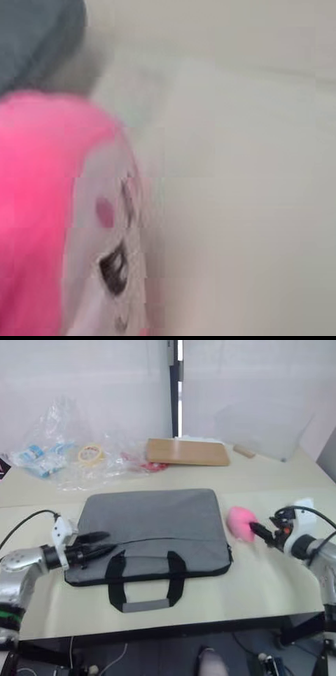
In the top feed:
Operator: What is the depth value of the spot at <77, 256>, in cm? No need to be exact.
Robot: Depth: 12cm.
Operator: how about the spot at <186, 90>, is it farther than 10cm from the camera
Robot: yes
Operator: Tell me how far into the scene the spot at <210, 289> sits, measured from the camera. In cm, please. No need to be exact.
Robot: It's roughly 18cm from the lens.
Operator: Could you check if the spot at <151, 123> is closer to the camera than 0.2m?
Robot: no
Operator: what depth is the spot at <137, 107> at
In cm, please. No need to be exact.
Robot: The spot at <137, 107> sits about 26cm away.
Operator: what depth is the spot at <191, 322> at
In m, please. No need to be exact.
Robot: I'd estimate 0.18m.
